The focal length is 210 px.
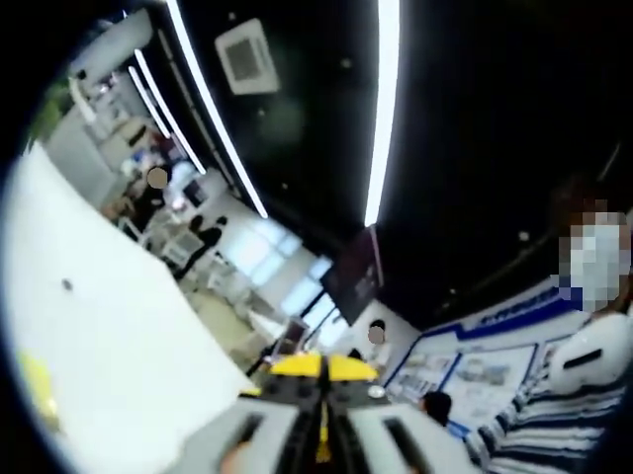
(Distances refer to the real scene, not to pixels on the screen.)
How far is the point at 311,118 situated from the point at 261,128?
1085 millimetres

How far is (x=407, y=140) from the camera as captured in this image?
1.61 metres

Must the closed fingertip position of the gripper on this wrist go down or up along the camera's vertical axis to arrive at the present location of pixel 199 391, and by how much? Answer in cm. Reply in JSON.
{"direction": "down", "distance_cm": 29.8}

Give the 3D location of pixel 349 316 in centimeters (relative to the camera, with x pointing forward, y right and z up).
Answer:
(110.0, 13.5, -31.9)

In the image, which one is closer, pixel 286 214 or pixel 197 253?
pixel 197 253

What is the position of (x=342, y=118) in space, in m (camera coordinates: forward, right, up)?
(1.851, 0.191, 1.492)

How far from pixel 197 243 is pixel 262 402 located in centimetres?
300.8

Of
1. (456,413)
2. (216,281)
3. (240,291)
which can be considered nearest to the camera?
(456,413)

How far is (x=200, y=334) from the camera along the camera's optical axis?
0.69m

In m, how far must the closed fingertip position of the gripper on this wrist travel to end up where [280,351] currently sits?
0.81

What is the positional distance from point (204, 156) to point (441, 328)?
6766 millimetres

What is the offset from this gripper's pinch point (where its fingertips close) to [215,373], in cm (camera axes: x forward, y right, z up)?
(40.7, -35.6, -32.7)

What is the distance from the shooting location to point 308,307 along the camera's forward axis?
1.00 meters

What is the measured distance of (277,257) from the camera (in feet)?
15.41

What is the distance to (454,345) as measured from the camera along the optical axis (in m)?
2.23

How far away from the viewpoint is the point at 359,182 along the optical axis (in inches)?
100.66

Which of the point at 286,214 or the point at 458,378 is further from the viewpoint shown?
the point at 286,214

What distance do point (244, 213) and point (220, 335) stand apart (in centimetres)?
347.4

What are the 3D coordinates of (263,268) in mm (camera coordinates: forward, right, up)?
(4541, -1381, -224)

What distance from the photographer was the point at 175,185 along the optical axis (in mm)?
4065

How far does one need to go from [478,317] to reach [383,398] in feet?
9.87

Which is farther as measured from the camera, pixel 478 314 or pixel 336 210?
pixel 336 210

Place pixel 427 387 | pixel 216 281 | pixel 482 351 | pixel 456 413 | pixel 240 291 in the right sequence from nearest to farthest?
1. pixel 456 413
2. pixel 482 351
3. pixel 427 387
4. pixel 216 281
5. pixel 240 291

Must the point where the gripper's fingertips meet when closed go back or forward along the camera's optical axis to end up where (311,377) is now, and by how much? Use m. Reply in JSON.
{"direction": "back", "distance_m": 0.044}

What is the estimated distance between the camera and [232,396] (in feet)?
1.60

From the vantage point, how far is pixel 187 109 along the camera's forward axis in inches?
125.23

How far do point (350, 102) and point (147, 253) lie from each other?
6.861 feet
